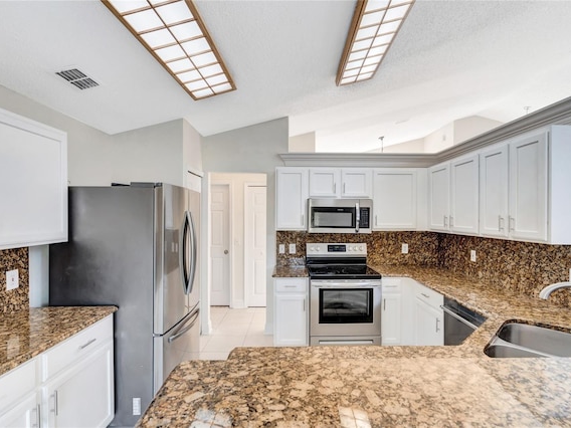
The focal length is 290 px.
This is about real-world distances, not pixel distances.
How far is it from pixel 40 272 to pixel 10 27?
1564mm

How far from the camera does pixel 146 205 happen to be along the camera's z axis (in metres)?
2.14

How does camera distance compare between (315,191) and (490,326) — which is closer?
(490,326)

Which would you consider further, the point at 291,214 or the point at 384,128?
the point at 384,128

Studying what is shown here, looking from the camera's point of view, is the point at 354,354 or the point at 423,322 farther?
the point at 423,322

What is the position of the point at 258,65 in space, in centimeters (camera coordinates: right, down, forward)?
(-21, -119, 229)

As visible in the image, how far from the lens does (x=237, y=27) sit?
1.83 m

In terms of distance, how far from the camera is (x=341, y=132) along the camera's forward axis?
4.80m

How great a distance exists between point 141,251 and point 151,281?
0.77 feet

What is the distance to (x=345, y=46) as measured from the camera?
7.02 feet

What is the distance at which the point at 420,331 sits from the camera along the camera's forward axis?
2.87 m

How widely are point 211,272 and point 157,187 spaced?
306 centimetres

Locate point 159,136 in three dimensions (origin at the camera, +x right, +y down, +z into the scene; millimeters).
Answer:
(-1326, -823, 3069)

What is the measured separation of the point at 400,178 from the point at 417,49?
1468mm

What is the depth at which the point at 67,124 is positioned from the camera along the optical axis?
2.45m

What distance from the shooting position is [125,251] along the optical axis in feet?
7.02

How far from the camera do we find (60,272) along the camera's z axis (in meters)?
2.14

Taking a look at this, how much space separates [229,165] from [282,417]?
3434mm

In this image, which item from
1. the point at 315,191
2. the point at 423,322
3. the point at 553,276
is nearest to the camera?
the point at 553,276

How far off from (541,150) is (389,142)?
474 centimetres

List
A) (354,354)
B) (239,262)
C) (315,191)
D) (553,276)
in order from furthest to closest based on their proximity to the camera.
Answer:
1. (239,262)
2. (315,191)
3. (553,276)
4. (354,354)

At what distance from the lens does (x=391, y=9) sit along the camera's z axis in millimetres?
1844

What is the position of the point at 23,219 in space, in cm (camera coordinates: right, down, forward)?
(-150, 3, 170)
